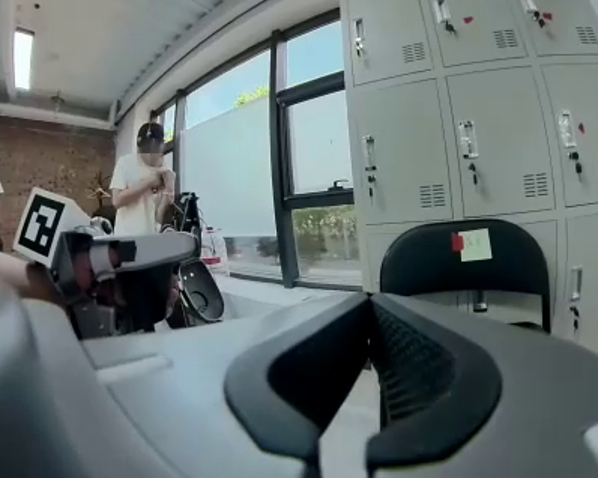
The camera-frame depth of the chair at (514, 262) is 39.0 centimeters.
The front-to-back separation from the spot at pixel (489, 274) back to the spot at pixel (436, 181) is 7.9 centimeters.
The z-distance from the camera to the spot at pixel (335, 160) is 147.9 centimeters.
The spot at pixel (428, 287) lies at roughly 53.2 centimeters from the camera.
